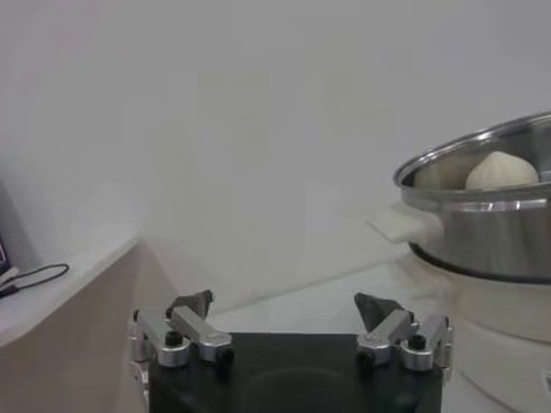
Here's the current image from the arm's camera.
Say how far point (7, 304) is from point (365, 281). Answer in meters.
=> ~0.563 meters
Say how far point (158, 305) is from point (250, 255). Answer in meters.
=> ~0.227 meters
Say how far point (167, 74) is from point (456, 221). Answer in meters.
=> ~0.565 meters
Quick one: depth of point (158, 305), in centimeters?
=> ~76.6 centimeters
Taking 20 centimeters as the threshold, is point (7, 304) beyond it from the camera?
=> yep
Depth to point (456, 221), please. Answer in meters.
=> ~0.295 meters
